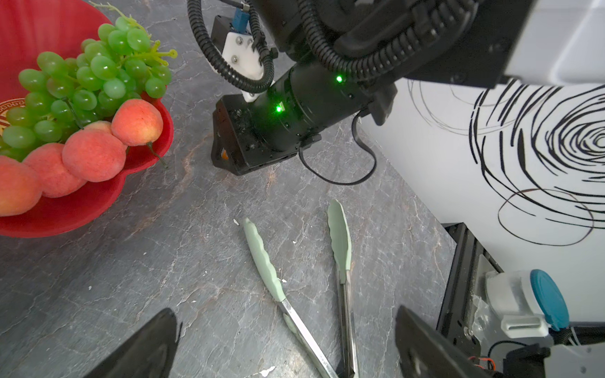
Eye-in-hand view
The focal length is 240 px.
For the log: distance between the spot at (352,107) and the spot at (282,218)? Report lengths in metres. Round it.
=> 0.19 m
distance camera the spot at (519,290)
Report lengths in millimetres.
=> 436 mm
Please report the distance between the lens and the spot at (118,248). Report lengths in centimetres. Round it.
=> 22 cm
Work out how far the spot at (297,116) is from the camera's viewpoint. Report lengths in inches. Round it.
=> 7 in
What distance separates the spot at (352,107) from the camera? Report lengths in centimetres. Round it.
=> 17 cm
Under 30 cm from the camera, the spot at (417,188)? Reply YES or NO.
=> NO
